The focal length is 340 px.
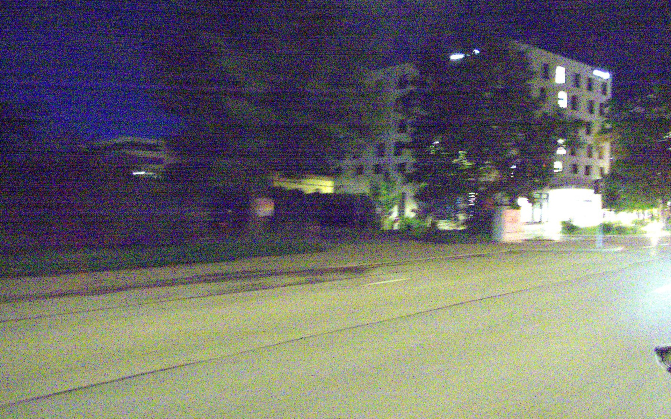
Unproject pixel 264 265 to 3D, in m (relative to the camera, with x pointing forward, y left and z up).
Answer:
(8.34, 1.79, -1.25)

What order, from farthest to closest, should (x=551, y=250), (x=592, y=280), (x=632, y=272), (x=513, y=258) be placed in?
(x=551, y=250)
(x=513, y=258)
(x=632, y=272)
(x=592, y=280)

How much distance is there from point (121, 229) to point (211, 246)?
2098mm

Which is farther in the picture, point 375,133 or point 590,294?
point 375,133

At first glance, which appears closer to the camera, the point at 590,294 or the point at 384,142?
the point at 590,294

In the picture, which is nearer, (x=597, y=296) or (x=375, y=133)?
(x=597, y=296)

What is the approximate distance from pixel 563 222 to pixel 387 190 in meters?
18.7

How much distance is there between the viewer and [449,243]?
1368 centimetres

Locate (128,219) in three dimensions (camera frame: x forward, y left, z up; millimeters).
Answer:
(8669, 5280, -179)

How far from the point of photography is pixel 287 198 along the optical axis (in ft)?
75.7

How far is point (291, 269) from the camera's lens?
8161mm

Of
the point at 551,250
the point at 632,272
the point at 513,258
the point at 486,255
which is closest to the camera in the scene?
the point at 632,272

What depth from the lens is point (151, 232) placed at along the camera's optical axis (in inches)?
355

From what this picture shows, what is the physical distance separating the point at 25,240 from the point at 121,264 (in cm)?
218

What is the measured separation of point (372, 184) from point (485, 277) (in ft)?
135

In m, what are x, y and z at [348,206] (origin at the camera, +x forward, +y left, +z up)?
(26.28, -0.83, 0.43)

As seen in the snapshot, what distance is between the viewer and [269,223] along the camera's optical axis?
21952mm

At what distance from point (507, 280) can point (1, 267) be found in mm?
10120

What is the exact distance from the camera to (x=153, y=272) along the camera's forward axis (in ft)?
23.5

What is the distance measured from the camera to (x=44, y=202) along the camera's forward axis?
12.3m

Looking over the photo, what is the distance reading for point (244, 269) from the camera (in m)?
7.77

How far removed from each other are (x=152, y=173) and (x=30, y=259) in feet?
10.0

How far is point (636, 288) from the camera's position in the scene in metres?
6.71
